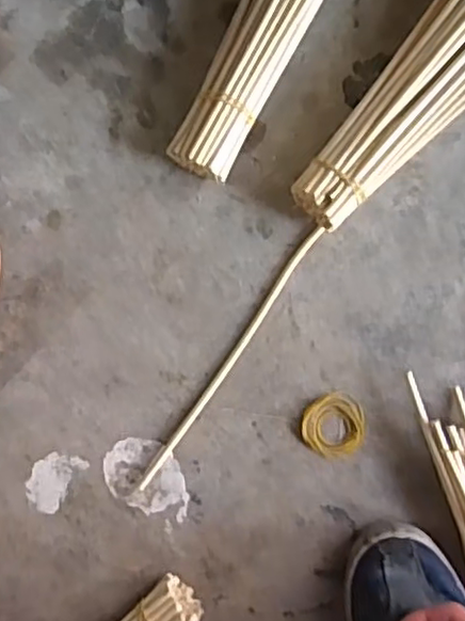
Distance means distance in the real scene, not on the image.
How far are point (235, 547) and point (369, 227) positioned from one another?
308mm

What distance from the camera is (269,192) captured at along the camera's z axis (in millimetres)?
603

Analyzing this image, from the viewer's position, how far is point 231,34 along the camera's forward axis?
556mm

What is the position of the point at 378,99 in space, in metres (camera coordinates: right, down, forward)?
(0.118, -0.175, 0.561)

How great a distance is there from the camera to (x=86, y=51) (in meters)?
0.590

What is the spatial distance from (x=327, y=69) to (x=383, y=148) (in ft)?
0.327

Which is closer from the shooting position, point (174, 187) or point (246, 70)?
point (246, 70)

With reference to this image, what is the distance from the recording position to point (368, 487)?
61.2cm

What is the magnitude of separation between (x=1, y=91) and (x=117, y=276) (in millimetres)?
202

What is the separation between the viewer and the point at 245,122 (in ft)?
1.835

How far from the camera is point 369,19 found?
0.600 meters

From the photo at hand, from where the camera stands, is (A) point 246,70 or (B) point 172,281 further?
(B) point 172,281

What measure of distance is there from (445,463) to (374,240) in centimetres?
19.7

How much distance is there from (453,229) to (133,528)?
0.389 metres

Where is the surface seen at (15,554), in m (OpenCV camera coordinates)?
(-0.199, 0.221, 0.608)

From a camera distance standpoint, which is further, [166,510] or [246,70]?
[166,510]

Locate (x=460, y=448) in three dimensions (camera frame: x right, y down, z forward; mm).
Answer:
(186, 113, 584)

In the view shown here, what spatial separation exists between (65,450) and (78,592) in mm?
128

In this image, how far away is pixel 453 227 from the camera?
61.2 cm

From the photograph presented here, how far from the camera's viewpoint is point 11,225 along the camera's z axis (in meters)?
0.598

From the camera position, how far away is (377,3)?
0.599 meters
